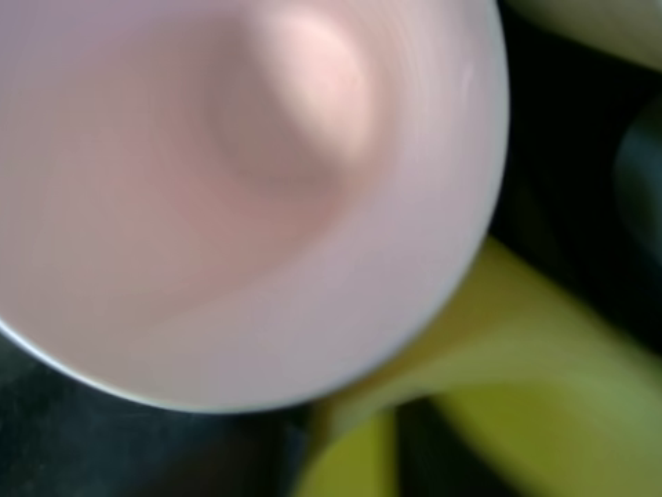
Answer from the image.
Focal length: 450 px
From the lens, the surface at (544, 232) is about 14.6 cm away.
The image puts the surface at (173, 362) at a depth of 7.4 cm.
In terms of distance to the camera, between the surface at (144, 378) and the surface at (530, 251) the larger belongs to the surface at (530, 251).
